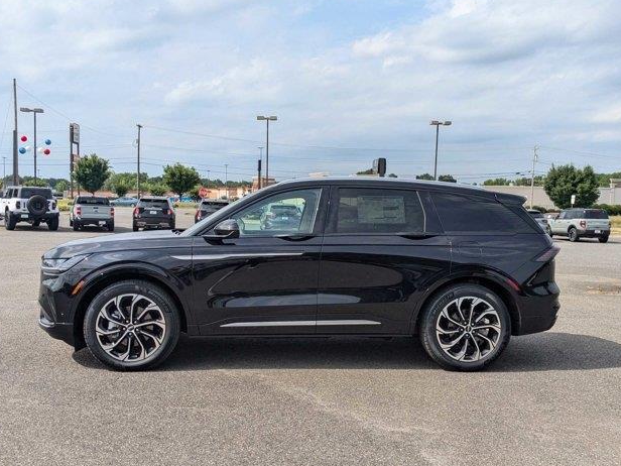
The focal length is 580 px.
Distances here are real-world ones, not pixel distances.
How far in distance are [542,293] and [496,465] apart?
2330 mm

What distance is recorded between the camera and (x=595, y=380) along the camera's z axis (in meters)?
5.08

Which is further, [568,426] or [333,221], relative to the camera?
[333,221]

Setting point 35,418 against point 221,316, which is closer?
point 35,418

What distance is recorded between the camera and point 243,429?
3880mm

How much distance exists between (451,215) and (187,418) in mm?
2930

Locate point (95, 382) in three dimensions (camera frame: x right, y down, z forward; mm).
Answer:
(-1754, 1220, 4739)

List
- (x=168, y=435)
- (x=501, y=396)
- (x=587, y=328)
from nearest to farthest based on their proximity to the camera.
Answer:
1. (x=168, y=435)
2. (x=501, y=396)
3. (x=587, y=328)

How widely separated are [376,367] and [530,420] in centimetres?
153

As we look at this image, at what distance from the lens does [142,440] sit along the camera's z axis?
145 inches

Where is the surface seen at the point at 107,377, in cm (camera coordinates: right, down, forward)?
(-171, 121, 488)

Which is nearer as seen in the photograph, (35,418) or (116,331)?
(35,418)

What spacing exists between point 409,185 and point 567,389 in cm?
220

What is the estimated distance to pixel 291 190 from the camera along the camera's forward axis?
5.27 m

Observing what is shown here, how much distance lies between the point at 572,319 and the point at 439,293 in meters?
3.38

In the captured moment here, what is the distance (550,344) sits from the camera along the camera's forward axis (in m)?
6.30

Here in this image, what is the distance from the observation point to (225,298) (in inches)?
199

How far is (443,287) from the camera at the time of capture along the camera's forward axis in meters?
5.31

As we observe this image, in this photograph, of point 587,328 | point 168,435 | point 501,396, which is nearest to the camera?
point 168,435

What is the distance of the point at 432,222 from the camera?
5332 mm

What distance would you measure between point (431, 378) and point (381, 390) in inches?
23.5

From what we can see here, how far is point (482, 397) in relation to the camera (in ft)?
15.1

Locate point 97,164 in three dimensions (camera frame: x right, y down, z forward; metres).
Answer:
(-28.04, -8.95, 76.29)
